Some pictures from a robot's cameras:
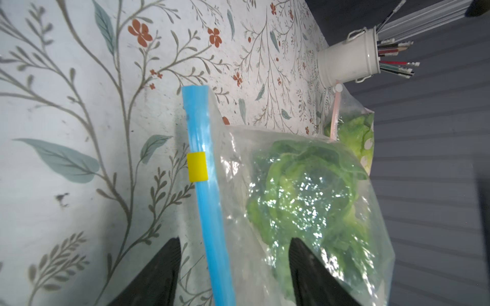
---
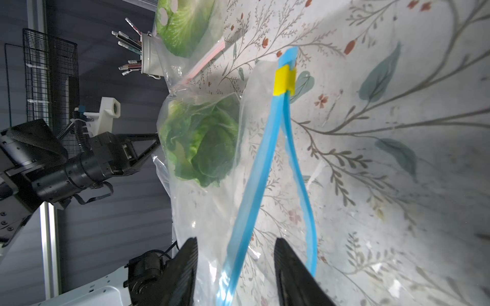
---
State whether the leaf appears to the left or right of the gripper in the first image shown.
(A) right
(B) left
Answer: (B)
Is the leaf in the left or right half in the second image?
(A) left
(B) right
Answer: (B)
